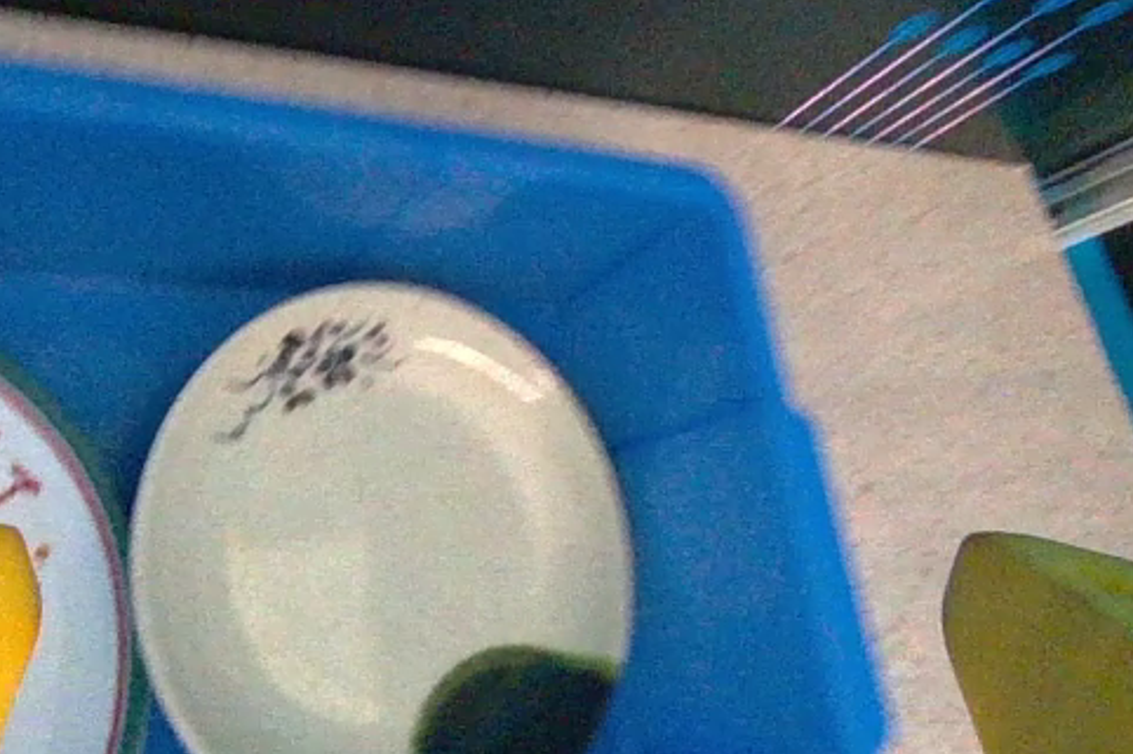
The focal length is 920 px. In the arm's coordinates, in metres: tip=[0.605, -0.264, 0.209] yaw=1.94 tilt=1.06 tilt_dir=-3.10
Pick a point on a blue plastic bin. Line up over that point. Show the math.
Blue plastic bin: pixel (95, 224)
Where the gripper would land: (164, 661)
Error right in the image: about -0.036 m
Error up in the image: about 0.104 m
Image right, in the arm's axes = (cos(yaw), sin(yaw)) = (cos(1.94), sin(1.94)) = (-0.361, 0.933)
Image up, in the arm's axes = (-sin(yaw), cos(yaw)) = (-0.933, -0.361)
Move = error right * image right + error up * image up = -0.036 * (-0.361, 0.933) + 0.104 * (-0.933, -0.361) = (-0.084, -0.071) m
Target = tip + move = (0.605, -0.264) + (-0.084, -0.071) = (0.521, -0.335) m
Distance to move = sqrt((-0.084)^2 + (-0.071)^2) = 0.110 m
Already lined up (within 0.02 m)? 0.110 >= 0.02, so no
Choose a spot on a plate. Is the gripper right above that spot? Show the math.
Plate: pixel (384, 546)
Where the gripper would land: (164, 661)
Error right in the image: about 0.064 m
Error up in the image: about 0.035 m
Image right, in the arm's axes = (cos(yaw), sin(yaw)) = (cos(1.94), sin(1.94)) = (-0.361, 0.933)
Image up, in the arm's axes = (-sin(yaw), cos(yaw)) = (-0.933, -0.361)
Move = error right * image right + error up * image up = 0.064 * (-0.361, 0.933) + 0.035 * (-0.933, -0.361) = (-0.056, 0.047) m
Target = tip + move = (0.605, -0.264) + (-0.056, 0.047) = (0.549, -0.217) m
Distance to move = sqrt((-0.056)^2 + 0.047^2) = 0.073 m
Lined up (within 0.02 m)? 0.073 >= 0.02, so no
